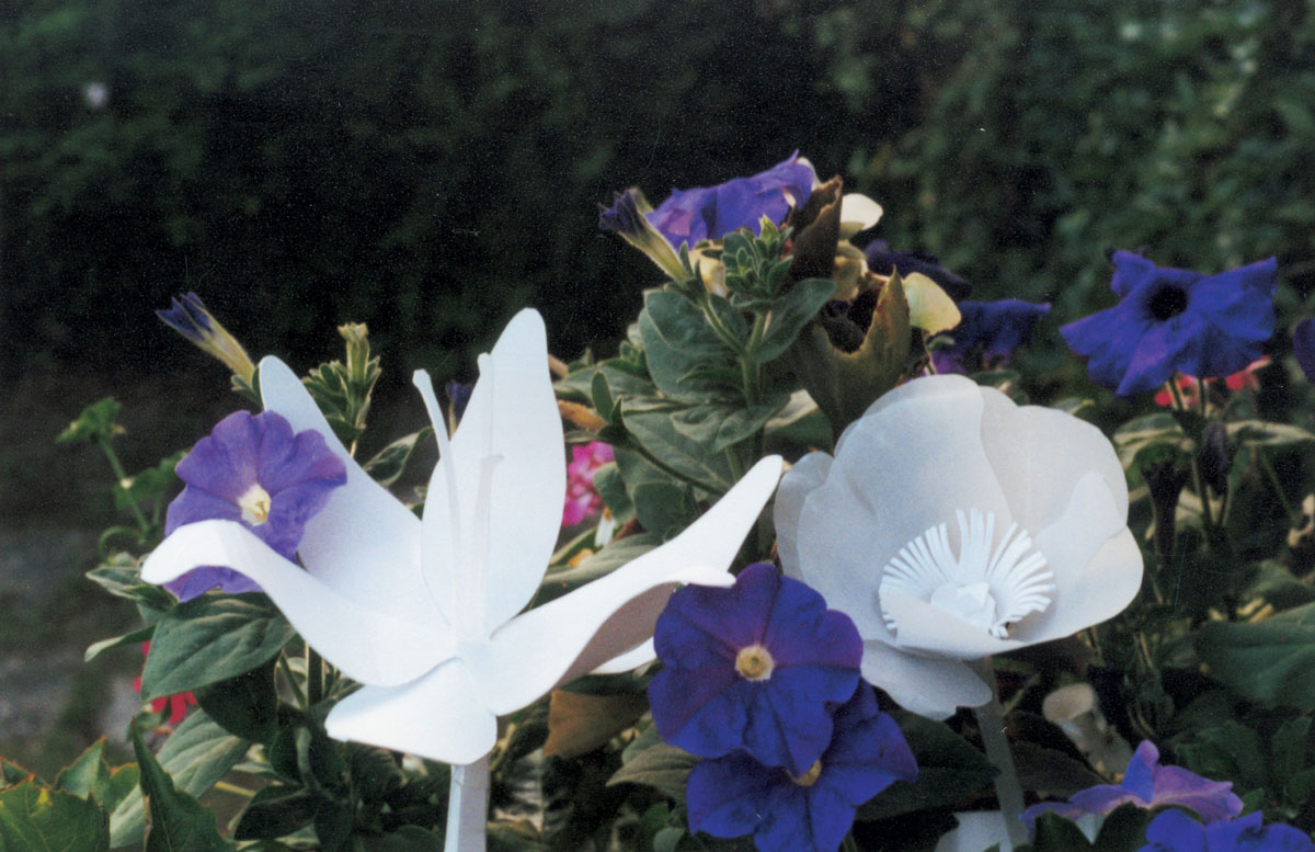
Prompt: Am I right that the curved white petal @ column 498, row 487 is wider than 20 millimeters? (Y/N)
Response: Y

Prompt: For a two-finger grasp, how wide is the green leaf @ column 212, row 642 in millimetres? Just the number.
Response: 28

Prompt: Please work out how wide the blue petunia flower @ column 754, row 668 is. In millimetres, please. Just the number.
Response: 58

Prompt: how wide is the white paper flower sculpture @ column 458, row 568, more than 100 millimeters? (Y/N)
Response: Y

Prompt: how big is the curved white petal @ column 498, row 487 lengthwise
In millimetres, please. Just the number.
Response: 99

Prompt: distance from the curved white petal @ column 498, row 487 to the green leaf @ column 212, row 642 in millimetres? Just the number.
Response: 109

